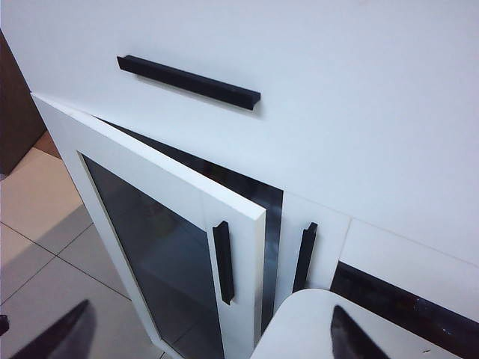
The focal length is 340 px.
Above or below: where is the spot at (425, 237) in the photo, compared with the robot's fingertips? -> Above.
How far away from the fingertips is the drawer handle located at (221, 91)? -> Approx. 21.5 cm.
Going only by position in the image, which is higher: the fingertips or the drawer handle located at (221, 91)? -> The drawer handle located at (221, 91).
